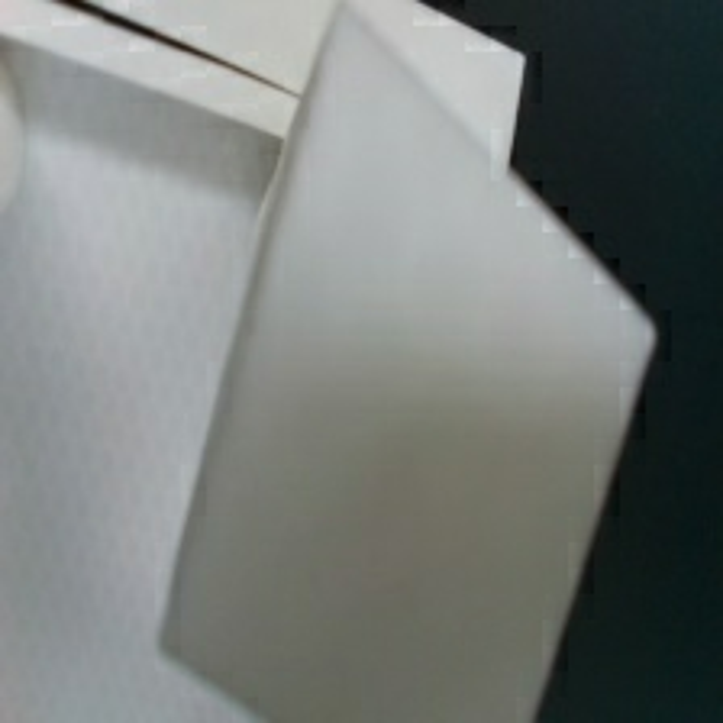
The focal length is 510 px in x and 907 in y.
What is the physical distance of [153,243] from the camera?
0.161m

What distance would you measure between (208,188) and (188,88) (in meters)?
0.030

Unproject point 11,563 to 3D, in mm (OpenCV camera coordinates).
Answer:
(-119, 39, 171)

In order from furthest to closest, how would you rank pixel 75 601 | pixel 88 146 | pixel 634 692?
pixel 634 692, pixel 75 601, pixel 88 146

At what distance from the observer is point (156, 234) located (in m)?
0.160

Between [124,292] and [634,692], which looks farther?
[634,692]

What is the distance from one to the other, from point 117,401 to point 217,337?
0.035 meters

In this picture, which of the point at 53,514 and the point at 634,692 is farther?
the point at 634,692

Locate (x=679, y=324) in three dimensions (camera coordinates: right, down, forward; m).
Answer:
(0.114, -0.006, 0.187)

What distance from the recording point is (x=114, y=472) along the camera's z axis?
6.72 inches

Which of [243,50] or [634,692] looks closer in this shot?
[243,50]

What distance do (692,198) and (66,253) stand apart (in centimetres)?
20.9

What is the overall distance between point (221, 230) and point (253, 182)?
0.045 ft

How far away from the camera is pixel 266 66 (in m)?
0.130

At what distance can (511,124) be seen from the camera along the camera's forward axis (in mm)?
139

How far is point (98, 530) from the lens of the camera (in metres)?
0.173

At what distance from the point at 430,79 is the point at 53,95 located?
111 mm

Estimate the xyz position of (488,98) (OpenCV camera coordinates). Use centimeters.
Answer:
(3.3, -3.9, 13.7)

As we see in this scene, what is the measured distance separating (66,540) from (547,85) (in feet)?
0.595

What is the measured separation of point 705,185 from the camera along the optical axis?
17.9 cm

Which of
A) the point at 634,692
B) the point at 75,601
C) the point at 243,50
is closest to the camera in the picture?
the point at 243,50

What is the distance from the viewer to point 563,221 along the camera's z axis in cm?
17.5

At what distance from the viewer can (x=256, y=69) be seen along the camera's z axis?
0.427 ft
